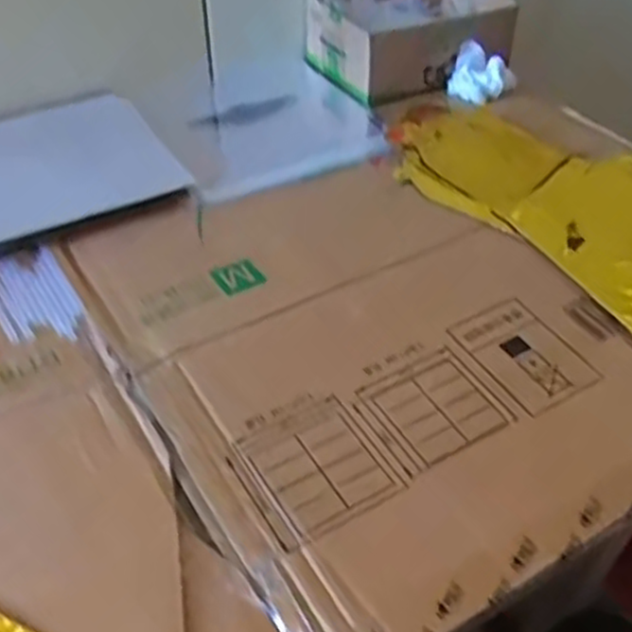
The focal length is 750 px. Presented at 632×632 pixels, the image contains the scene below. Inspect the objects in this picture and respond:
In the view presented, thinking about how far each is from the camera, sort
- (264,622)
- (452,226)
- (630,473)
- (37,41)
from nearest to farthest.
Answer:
(264,622) < (630,473) < (452,226) < (37,41)

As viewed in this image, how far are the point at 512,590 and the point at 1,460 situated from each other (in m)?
0.298

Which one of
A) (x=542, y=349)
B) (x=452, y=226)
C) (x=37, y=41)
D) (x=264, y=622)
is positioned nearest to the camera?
(x=264, y=622)

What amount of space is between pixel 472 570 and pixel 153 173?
0.462 m

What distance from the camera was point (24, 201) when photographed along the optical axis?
701 millimetres

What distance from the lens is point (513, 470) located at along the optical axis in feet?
1.472

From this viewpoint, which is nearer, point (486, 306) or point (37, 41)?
point (486, 306)

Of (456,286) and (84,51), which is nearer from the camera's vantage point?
(456,286)

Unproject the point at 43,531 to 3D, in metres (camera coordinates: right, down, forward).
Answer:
(-0.147, 0.116, 0.405)

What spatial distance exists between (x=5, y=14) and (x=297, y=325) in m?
0.424

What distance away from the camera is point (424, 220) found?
0.623 metres

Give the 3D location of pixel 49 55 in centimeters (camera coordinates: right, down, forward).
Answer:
(-25.2, -24.6, 73.4)

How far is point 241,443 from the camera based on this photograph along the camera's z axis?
45.6 centimetres

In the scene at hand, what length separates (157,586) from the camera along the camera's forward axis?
387mm

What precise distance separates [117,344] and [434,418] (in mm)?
220

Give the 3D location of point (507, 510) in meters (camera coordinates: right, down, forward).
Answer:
(0.111, 0.113, 0.428)

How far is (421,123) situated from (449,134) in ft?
0.100

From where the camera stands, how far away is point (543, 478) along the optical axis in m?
0.446

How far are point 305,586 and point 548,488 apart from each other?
157 millimetres

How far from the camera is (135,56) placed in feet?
2.500

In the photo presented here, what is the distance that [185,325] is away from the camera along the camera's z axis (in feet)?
1.738

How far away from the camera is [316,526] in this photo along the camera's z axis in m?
0.416
